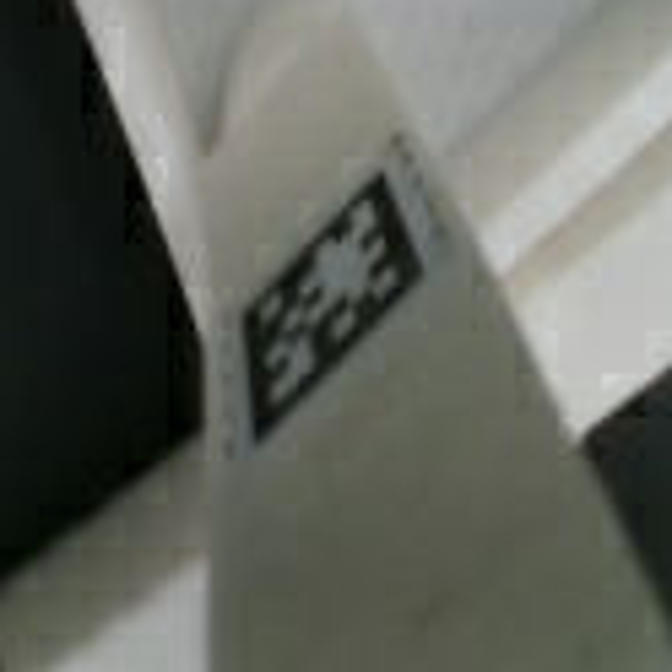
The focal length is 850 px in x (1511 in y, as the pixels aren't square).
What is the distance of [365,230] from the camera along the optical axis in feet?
0.344

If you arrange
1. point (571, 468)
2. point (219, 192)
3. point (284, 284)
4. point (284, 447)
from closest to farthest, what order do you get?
point (571, 468) → point (284, 447) → point (284, 284) → point (219, 192)

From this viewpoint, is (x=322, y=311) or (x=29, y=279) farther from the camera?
(x=29, y=279)

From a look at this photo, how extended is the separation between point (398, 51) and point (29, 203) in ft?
0.253

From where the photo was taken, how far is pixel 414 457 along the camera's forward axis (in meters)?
0.077

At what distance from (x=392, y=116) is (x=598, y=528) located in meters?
0.064

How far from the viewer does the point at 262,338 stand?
0.105 meters

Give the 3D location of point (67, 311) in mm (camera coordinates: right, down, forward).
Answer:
(-57, -3, 179)

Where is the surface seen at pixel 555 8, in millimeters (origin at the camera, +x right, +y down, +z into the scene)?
(45, -38, 176)

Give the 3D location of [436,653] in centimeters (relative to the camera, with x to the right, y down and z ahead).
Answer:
(0.7, 1.3, 6.4)

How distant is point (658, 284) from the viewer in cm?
16.3

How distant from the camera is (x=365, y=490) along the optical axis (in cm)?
7.8

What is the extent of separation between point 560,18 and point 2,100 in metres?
0.113

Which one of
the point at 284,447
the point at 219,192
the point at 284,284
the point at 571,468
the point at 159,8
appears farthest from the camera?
the point at 159,8

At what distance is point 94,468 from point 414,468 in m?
0.128

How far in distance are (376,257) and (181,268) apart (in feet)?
0.204

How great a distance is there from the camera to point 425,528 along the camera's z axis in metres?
0.071

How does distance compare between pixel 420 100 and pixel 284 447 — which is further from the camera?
pixel 420 100

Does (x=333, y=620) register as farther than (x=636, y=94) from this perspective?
No

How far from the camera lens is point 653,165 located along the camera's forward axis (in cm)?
16.0

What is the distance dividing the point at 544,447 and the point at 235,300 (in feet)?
0.184

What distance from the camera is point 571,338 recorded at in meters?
0.164

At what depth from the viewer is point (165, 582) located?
168 mm
